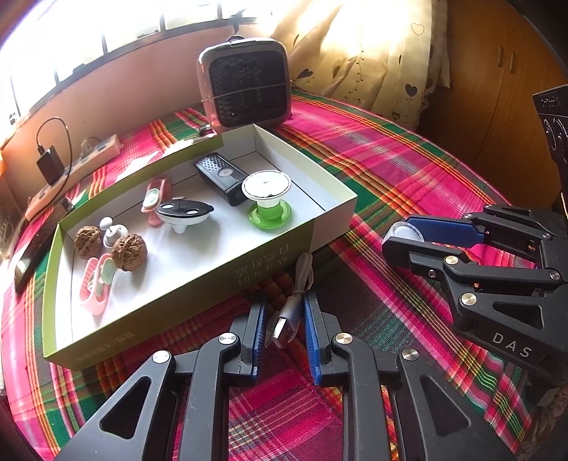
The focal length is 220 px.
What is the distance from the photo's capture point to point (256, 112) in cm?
24.5

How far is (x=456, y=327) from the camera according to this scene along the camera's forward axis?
0.065m

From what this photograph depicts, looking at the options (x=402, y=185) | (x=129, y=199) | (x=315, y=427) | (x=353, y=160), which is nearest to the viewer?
(x=315, y=427)

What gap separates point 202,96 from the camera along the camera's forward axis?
21.9 cm

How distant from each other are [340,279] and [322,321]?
2.04 inches

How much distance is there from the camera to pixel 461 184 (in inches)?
8.09

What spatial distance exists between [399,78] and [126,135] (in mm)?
842

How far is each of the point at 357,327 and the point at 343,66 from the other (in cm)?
60.6

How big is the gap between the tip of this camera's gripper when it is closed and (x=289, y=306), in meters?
0.021

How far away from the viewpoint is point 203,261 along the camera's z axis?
144mm

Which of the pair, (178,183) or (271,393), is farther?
(178,183)

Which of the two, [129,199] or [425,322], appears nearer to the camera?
[425,322]

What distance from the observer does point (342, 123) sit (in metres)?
0.292

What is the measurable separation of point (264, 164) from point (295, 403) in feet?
0.672

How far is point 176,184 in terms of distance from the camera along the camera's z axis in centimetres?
19.9

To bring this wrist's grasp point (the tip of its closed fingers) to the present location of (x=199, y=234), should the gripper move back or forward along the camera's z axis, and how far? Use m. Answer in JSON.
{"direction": "forward", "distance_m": 0.029}

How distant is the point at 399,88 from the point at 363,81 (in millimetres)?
184

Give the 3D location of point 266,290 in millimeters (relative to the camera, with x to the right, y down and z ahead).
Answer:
(-11, 31, 132)

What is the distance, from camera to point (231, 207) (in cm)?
17.6

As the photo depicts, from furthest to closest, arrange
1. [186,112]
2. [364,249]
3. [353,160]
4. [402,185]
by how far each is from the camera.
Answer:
[186,112] > [353,160] > [402,185] > [364,249]

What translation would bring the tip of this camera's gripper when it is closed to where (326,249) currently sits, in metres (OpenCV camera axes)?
(0.030, -0.029, 0.020)

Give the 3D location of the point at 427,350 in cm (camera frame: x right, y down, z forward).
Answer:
(8.9, 6.8, 10.1)

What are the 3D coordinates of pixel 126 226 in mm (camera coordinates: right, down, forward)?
(-148, -14, 168)

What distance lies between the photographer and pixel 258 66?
0.658 feet

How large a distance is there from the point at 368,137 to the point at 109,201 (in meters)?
0.323

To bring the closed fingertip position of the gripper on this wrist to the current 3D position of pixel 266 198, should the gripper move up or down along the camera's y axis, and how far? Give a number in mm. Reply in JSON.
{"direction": "up", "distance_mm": 61}

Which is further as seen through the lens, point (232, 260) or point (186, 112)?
point (186, 112)
